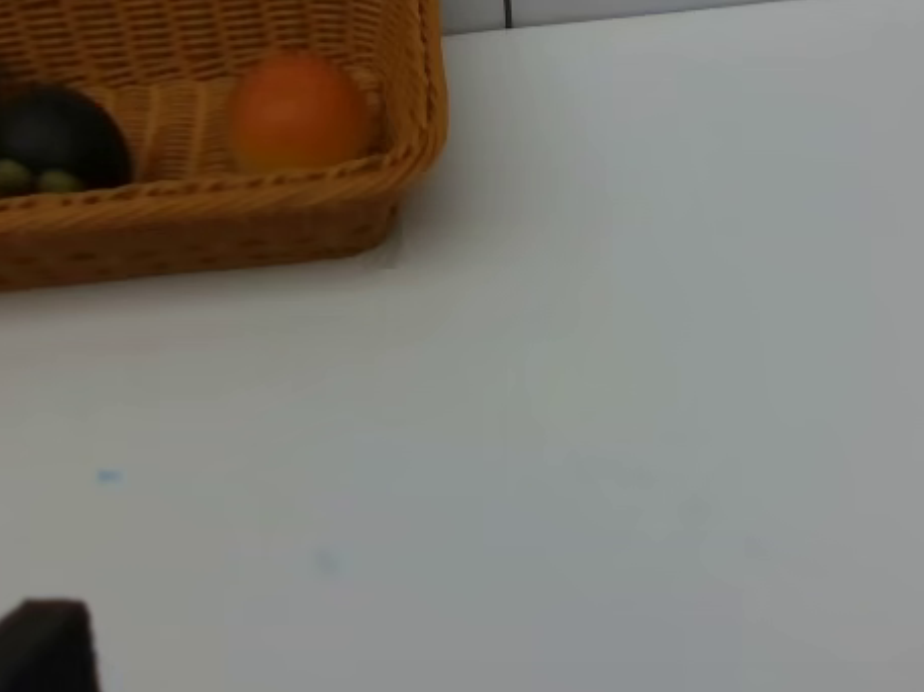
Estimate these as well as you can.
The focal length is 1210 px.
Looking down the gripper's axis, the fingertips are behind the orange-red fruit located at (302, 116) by 0.440 m.
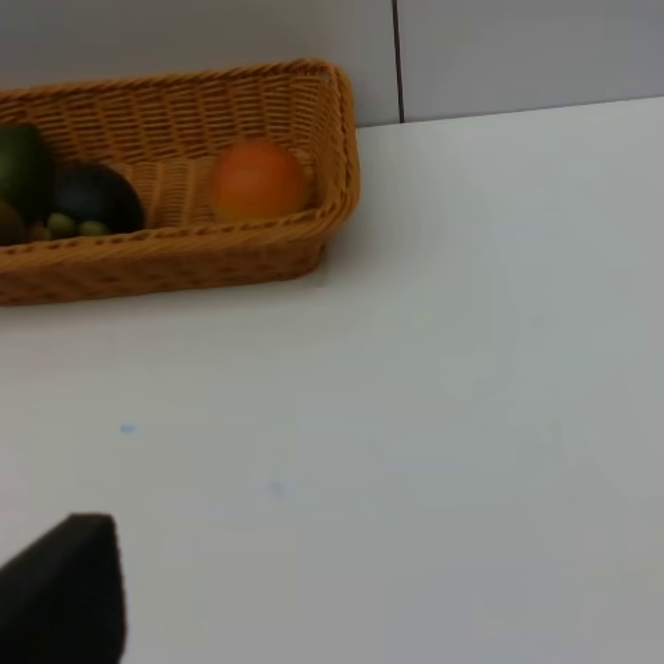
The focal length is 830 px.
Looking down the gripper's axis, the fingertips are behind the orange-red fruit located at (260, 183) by 0.440 m.
